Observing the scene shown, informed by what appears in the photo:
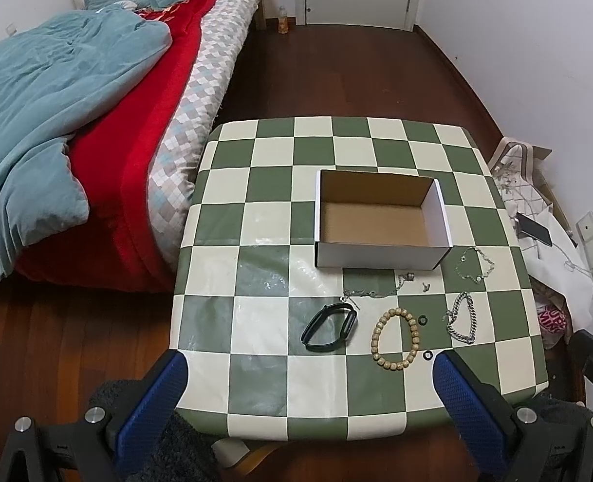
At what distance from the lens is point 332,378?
328 mm

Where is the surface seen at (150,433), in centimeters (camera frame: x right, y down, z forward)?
(-4.6, 5.8, 7.0)

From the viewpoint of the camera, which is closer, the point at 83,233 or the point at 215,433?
the point at 215,433

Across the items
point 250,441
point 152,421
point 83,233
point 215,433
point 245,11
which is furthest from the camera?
point 245,11

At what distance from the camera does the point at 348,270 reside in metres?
0.397

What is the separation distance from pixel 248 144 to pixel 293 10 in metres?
1.928

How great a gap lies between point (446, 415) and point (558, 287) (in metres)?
0.543

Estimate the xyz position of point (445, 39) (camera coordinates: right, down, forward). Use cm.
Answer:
(90.6, -129.3, 139.2)

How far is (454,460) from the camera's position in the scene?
1.810ft

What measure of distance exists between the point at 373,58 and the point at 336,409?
182.2 centimetres

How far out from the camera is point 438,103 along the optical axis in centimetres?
127.9

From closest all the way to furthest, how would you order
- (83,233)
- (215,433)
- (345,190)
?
(215,433), (345,190), (83,233)

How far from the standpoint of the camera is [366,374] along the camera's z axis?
1.076 feet

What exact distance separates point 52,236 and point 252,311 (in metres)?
0.505

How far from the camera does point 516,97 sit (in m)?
0.894

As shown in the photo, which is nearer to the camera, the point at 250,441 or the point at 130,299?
the point at 250,441

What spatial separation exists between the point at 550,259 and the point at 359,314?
672mm

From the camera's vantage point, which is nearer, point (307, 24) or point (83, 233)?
point (83, 233)

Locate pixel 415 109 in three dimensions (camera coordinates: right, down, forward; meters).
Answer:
(0.556, -0.638, 1.246)

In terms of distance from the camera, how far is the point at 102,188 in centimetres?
44.3

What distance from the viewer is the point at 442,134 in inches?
21.07

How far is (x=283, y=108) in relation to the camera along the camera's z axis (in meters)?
1.253

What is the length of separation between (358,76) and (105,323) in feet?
5.225
